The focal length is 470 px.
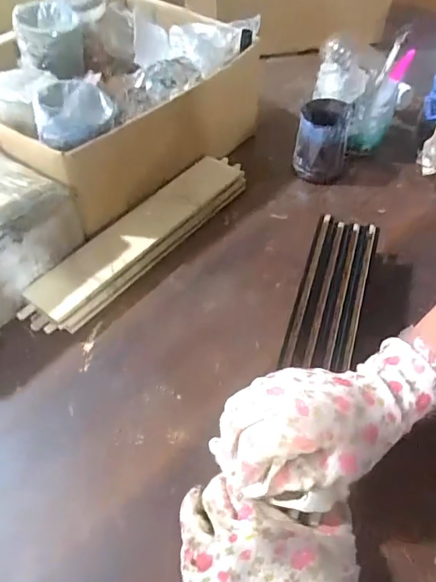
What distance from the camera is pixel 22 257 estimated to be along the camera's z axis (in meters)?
0.439

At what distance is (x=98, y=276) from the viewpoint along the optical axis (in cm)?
46.6

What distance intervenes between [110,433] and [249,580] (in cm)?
17.0

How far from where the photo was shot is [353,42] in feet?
2.870

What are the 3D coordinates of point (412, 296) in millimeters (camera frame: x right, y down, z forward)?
(207, 8, 499)

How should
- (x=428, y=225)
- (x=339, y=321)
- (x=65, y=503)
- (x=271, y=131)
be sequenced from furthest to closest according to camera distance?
(x=271, y=131)
(x=428, y=225)
(x=339, y=321)
(x=65, y=503)

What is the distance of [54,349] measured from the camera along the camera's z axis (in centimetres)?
44.8

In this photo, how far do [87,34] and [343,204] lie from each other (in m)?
0.370

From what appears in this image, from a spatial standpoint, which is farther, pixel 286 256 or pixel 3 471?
pixel 286 256

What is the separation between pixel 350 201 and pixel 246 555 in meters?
0.437

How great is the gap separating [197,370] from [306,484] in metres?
0.170

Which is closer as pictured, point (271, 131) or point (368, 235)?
point (368, 235)

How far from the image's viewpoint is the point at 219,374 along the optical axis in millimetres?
432

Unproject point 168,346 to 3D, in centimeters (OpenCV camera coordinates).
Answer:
(-4.8, 5.7, 45.3)

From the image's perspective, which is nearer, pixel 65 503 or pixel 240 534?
pixel 240 534

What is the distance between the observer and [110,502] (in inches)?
13.89

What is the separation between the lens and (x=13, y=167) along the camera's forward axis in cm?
47.4

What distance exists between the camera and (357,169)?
2.013 ft

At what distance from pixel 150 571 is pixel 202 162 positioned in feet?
1.467

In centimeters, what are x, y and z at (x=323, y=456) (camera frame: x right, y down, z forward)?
(6.7, 10.6, 28.9)

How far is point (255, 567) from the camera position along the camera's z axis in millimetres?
278

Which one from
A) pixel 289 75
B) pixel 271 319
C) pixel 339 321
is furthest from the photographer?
pixel 289 75

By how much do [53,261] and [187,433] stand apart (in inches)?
8.79
